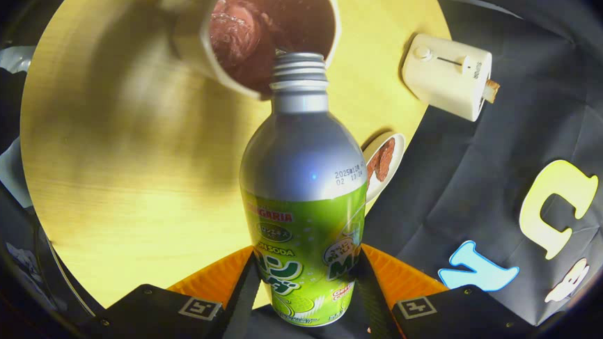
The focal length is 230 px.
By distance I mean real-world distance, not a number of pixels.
| direct distance the spot at [384, 146]–the spot at [252, 256] | 0.399 m |
| the spot at [152, 130] observed depth | 0.199 m |
| front-most of the spot at [252, 256], the spot at [384, 146] | The spot at [252, 256] |
| distance camera to the spot at [274, 149] | 0.093 m |
| nearer to lens (the spot at [487, 129] / the spot at [147, 125]) | The spot at [147, 125] |
